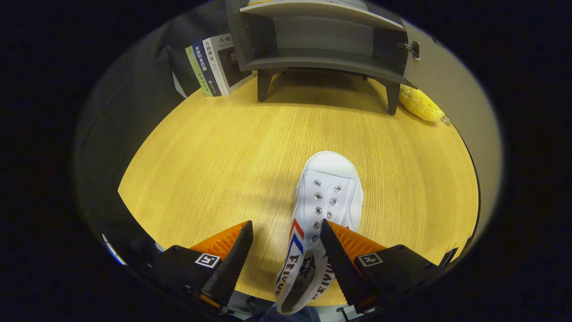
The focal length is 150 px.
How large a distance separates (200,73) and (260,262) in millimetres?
539

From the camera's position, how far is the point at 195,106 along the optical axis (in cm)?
35.7

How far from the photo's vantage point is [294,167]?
21.9 cm

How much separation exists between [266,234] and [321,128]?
0.220 meters

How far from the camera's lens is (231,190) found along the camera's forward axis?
0.207 meters

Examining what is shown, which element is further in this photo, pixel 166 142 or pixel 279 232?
pixel 166 142

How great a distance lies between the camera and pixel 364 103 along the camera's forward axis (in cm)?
29.5

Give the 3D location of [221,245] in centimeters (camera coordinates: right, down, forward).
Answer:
(-5.4, 7.2, 9.1)

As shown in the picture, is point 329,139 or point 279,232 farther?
point 329,139

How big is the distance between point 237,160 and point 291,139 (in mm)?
99

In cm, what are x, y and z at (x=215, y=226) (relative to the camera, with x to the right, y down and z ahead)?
(-11.1, 10.1, 17.9)

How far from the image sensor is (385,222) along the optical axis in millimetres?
165

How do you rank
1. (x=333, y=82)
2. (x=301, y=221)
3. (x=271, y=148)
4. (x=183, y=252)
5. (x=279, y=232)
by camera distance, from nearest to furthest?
(x=183, y=252), (x=301, y=221), (x=279, y=232), (x=271, y=148), (x=333, y=82)

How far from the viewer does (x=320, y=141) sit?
0.241 metres

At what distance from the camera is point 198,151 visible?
0.829ft

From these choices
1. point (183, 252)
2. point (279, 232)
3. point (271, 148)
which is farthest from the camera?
point (271, 148)

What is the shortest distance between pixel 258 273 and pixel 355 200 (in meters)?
0.167

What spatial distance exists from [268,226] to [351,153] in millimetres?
179

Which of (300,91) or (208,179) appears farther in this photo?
(300,91)

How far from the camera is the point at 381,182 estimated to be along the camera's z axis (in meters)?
0.196

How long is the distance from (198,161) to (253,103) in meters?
0.196

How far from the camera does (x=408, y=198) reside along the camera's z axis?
0.580 ft

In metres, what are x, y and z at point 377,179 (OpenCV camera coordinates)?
(0.136, 0.023, 0.199)
